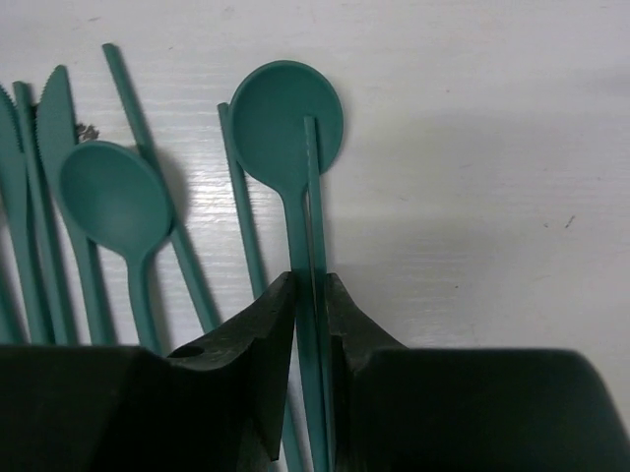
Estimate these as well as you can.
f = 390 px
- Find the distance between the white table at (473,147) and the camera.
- 15.0 centimetres
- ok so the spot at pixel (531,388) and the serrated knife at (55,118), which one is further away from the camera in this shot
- the serrated knife at (55,118)
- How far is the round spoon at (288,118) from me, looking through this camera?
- 14.3 centimetres
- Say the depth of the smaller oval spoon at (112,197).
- 14.2 centimetres
